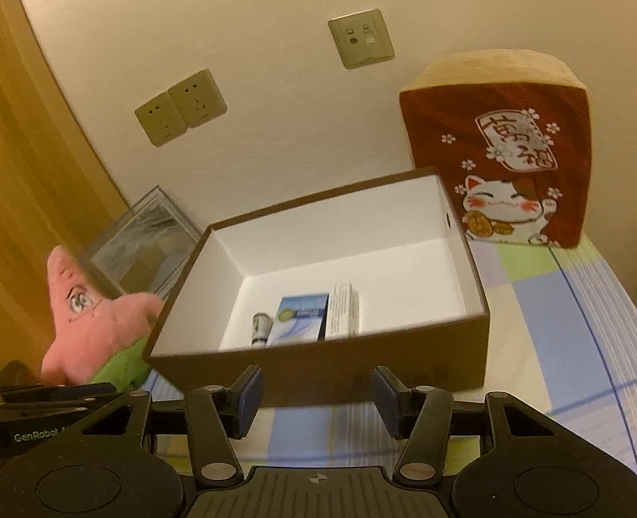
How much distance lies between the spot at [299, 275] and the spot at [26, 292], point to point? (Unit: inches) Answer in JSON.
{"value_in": 17.6}

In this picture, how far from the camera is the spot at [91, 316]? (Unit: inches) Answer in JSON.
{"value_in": 15.8}

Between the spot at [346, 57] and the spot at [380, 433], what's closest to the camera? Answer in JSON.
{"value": "spot at [380, 433]"}

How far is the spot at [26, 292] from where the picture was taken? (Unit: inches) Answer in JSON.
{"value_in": 14.9}

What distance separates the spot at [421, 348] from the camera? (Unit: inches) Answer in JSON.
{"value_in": 9.8}

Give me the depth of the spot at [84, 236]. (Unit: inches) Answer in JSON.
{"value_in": 20.7}

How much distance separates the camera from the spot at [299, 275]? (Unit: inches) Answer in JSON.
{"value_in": 20.6}

